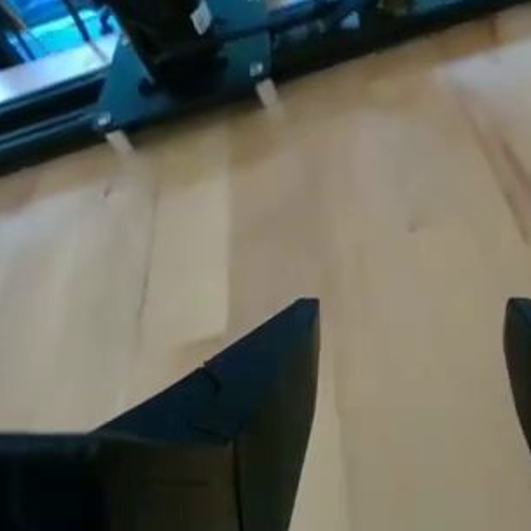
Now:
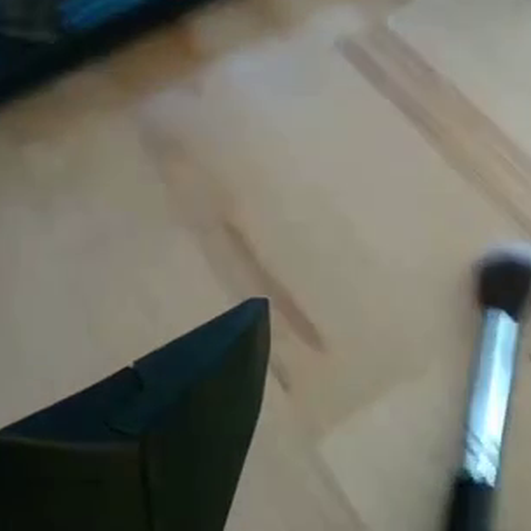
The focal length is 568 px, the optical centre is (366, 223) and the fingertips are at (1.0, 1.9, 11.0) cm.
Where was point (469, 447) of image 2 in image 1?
out of view
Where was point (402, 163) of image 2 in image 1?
out of view
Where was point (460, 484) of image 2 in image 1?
out of view
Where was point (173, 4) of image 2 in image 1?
[490, 1]
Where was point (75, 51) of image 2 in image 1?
[417, 25]
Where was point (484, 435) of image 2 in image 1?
out of view
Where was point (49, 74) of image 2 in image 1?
[401, 38]
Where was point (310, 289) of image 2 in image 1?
out of view
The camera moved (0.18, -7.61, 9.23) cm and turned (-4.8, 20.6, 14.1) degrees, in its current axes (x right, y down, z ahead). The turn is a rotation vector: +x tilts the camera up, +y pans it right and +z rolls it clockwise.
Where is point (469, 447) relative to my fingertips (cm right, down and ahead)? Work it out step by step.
Same point in image 1: out of view, so can't triangulate
Estimated depth ≈ 16.5 cm
Right of the camera = (x - centre x) × depth / focal length = (469 - 366) × 16.5 / 568 = 3.0 cm
Down from the camera = (y - centre y) × depth / focal length = (447 - 223) × 16.5 / 568 = 6.5 cm
From the fingertips = (right, down, depth) - fingertips = (3.0, 6.5, 16.5) - (1.0, 1.9, 11.0) = (2.0, 4.6, 5.5) cm
Is that point where the fingertips would close? no
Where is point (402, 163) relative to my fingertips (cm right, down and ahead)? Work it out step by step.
Same point in image 1: out of view, so can't triangulate
Estimated depth ≈ 23.4 cm
Right of the camera = (x - centre x) × depth / focal length = (402 - 366) × 23.4 / 568 = 1.5 cm
Down from the camera = (y - centre y) × depth / focal length = (163 - 223) × 23.4 / 568 = -2.5 cm
From the fingertips = (right, down, depth) - fingertips = (1.5, -2.5, 23.4) - (1.0, 1.9, 11.0) = (0.5, -4.4, 12.4) cm
Is that point where the fingertips would close? no
